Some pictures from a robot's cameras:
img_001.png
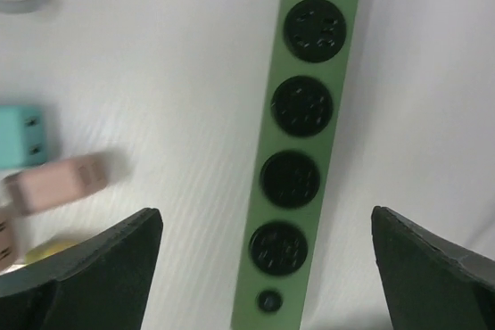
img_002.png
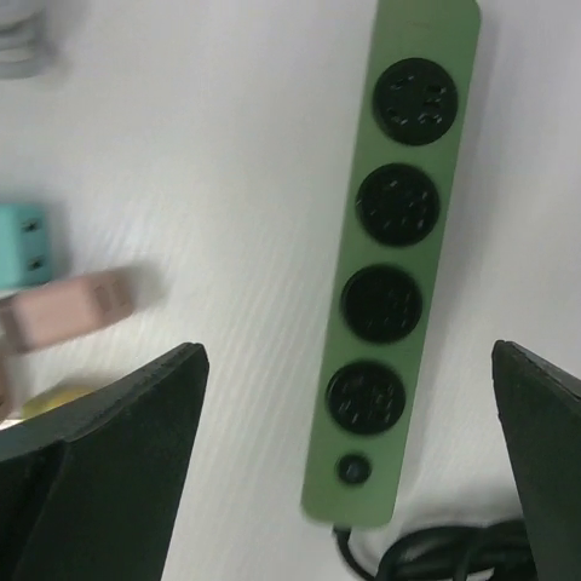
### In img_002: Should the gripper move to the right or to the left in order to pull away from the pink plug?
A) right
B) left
A)

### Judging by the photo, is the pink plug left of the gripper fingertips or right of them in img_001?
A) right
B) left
B)

